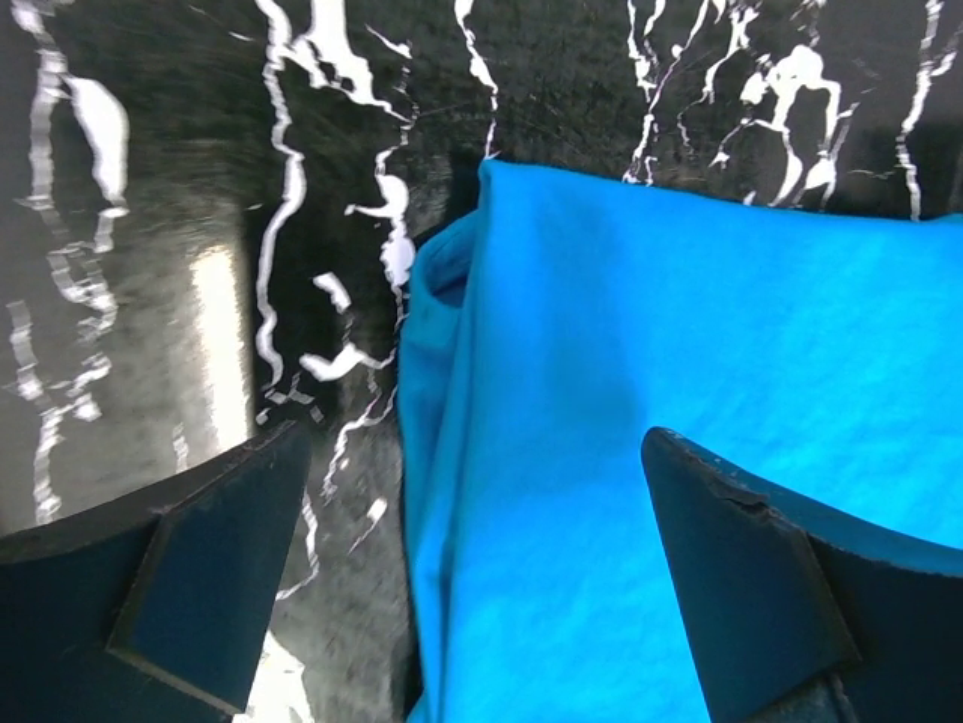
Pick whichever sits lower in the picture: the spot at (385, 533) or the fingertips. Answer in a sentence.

In the picture, the spot at (385, 533) appears lower than the fingertips.

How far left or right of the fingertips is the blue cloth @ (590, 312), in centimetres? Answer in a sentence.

Relative to the jaws, the side-to-side position of the blue cloth @ (590, 312) is 2.8 centimetres right.

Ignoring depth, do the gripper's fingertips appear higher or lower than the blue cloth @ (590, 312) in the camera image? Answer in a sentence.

The gripper's fingertips are lower in the camera image.

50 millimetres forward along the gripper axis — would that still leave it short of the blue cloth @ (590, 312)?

no

